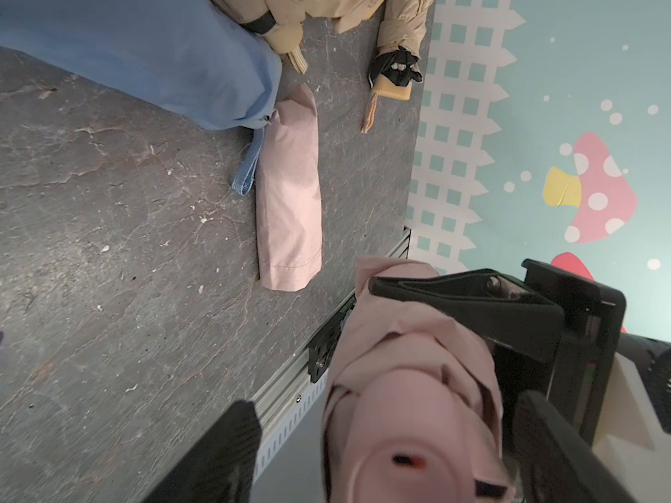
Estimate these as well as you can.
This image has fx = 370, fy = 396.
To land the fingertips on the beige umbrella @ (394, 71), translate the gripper 0.016 metres to the right, 0.025 metres up and 0.434 metres forward.
